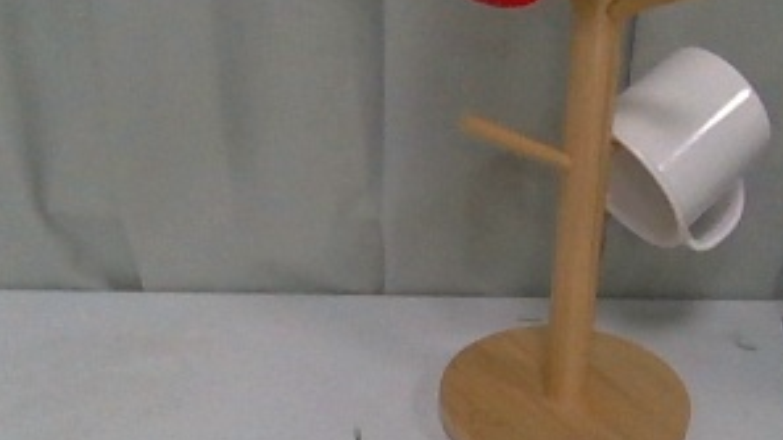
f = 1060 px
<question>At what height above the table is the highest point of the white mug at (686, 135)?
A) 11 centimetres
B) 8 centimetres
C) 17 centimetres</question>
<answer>C</answer>
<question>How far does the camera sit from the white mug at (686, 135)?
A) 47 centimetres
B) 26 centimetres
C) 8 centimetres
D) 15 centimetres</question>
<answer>A</answer>
